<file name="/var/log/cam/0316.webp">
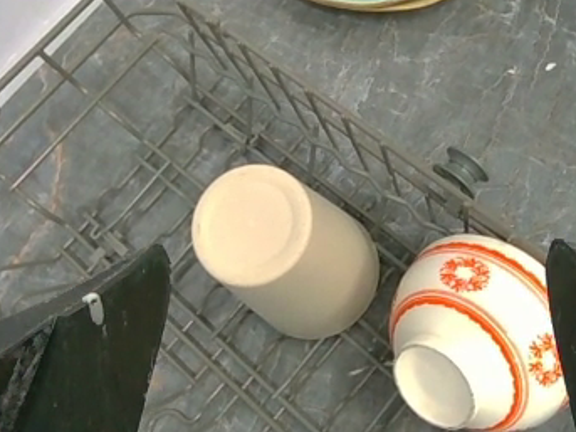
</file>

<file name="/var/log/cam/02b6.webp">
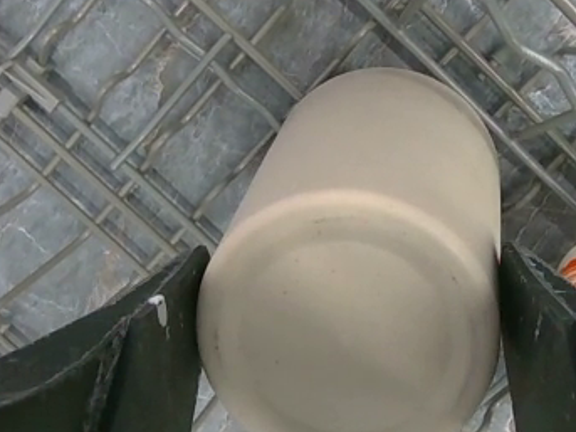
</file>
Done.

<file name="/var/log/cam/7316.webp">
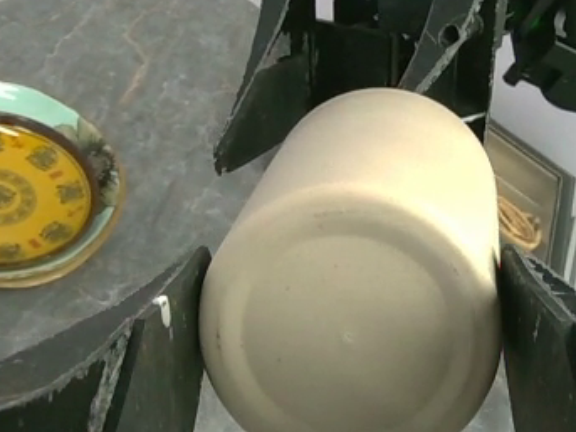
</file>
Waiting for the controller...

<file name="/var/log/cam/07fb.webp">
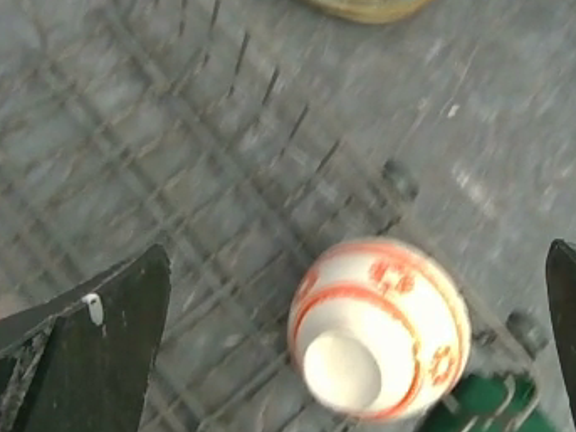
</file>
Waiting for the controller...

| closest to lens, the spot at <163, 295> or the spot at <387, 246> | the spot at <163, 295> |
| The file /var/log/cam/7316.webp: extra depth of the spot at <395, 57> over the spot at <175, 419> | 0.174m |
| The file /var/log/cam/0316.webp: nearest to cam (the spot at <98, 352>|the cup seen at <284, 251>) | the spot at <98, 352> |
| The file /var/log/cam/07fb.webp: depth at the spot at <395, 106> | 0.513m |
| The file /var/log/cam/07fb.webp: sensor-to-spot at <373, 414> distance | 0.376m |
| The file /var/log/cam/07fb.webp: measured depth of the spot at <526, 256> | 0.499m |
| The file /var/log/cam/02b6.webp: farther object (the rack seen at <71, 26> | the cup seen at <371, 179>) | the rack |
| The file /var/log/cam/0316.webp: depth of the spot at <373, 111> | 0.477m |
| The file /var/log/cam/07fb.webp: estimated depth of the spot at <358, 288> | 0.368m |
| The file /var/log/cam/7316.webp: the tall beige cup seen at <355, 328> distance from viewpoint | 0.129m |
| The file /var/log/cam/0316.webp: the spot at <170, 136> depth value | 0.516m |
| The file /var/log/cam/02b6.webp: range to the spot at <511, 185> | 0.251m |
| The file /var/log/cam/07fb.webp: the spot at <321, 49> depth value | 0.514m |
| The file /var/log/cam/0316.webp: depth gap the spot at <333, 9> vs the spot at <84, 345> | 0.402m |
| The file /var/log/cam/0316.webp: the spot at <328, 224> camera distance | 0.337m |
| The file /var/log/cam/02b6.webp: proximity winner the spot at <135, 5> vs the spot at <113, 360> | the spot at <113, 360> |
